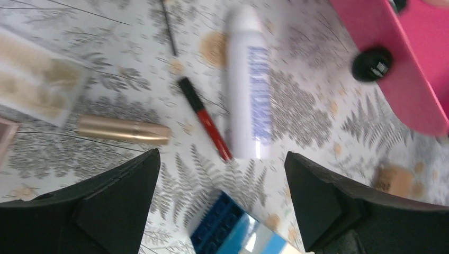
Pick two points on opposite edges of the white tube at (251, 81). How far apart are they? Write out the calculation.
Real size ≈ 4.2 cm
Endpoints: (228, 83), (268, 81)
Size in the image = √((268 - 228)² + (83 - 81)²) = 40 px
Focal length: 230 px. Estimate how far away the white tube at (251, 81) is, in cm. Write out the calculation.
Distance = focal length × real size / size in the image = 230 × 4.2 / 40 = 24.1 cm
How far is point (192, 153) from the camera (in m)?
0.252
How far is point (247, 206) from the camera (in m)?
0.277
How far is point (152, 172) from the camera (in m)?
0.135
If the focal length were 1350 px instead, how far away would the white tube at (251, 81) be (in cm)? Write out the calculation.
Distance = focal length × real size / size in the image = 1350 × 4.2 / 40 = 141.8 cm
